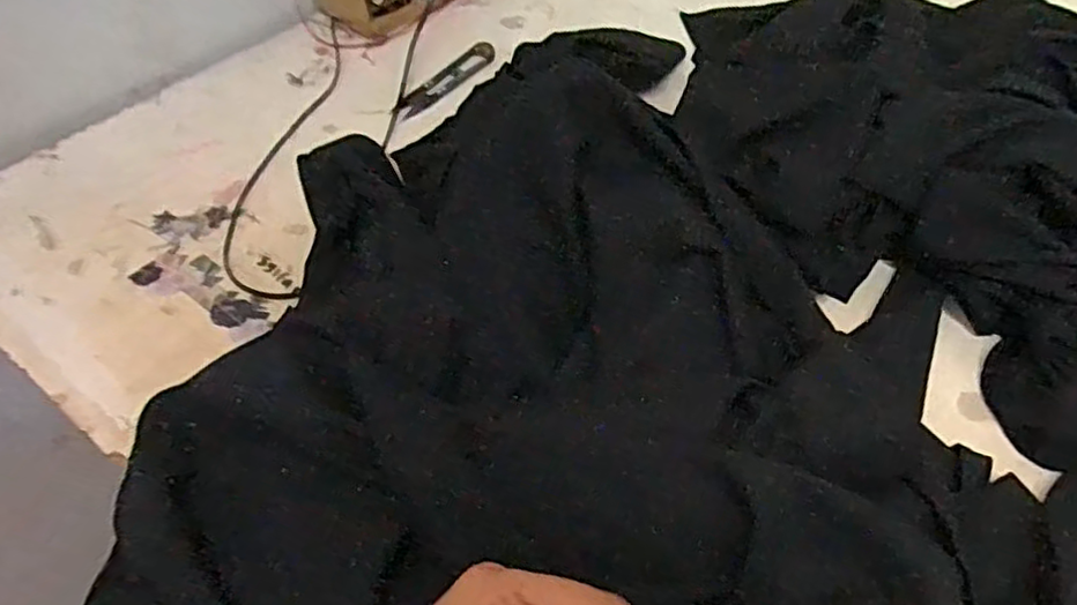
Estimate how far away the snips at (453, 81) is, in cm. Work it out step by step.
Edges: (401, 115), (493, 47)
Physical span ~ 10.0 cm
Span in the image = sqrt((493 - 401)**2 + (115 - 47)**2) = 114 px
Focal length ~ 750 px
Depth = focal length * physical span / span in the image = 750 * 10.0 / 114 = 65.8 cm
